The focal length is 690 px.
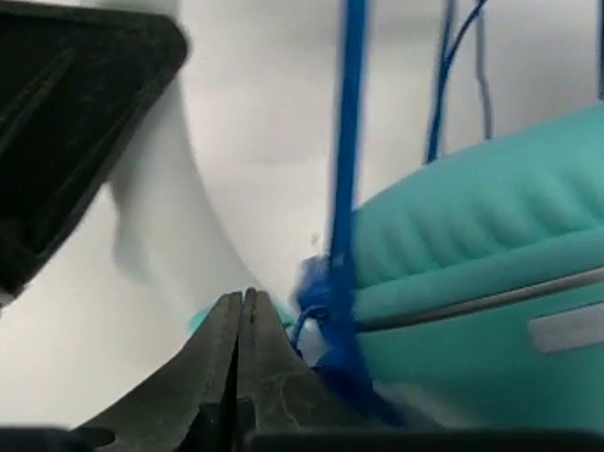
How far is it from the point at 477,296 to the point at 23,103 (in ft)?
0.355

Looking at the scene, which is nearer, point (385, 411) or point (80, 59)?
point (385, 411)

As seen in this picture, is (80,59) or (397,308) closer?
(397,308)

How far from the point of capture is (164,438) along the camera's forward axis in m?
0.074

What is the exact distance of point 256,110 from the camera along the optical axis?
0.994 feet

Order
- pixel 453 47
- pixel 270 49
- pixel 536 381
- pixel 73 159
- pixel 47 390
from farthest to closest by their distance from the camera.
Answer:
pixel 47 390
pixel 270 49
pixel 453 47
pixel 73 159
pixel 536 381

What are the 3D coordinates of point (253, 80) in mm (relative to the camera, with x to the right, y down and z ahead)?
(-22, -64, 304)

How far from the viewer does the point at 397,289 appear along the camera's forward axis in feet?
0.327

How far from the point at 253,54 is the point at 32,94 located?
0.539 ft

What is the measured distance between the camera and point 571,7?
0.786ft

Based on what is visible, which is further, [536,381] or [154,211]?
[154,211]

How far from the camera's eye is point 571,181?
9.0 cm

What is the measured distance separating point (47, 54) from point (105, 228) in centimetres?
20.3

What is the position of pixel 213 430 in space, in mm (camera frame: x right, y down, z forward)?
(-10, 24, 79)

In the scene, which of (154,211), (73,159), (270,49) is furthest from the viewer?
(270,49)

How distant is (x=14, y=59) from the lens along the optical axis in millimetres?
149

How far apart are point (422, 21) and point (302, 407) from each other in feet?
0.695

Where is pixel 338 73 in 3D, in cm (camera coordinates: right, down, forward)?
(1.5, -6.2, 28.2)

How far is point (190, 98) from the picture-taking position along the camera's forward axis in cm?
32.1

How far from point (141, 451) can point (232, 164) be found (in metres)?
0.247

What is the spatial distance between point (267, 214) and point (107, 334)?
0.115 metres

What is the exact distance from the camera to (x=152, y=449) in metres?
0.070

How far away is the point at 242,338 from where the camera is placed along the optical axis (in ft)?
0.375
